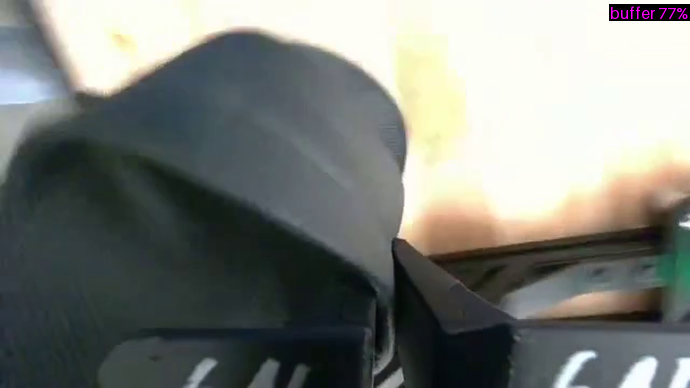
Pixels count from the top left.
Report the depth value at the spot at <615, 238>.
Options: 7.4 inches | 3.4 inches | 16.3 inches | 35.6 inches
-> 7.4 inches
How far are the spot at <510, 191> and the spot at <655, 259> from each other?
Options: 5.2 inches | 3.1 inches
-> 3.1 inches
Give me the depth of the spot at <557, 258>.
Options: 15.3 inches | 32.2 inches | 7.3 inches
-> 7.3 inches
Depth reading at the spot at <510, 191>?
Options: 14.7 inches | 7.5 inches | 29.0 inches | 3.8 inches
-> 7.5 inches
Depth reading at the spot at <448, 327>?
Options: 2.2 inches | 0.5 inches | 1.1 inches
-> 2.2 inches
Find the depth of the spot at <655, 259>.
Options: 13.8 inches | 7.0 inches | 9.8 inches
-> 7.0 inches
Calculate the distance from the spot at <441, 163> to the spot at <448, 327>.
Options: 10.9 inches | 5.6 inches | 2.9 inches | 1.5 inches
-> 5.6 inches
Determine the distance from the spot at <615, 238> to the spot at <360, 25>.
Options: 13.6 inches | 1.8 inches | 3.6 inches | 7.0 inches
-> 7.0 inches
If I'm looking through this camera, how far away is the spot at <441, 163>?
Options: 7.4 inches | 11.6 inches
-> 7.4 inches
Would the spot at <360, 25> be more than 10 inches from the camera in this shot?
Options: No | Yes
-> No
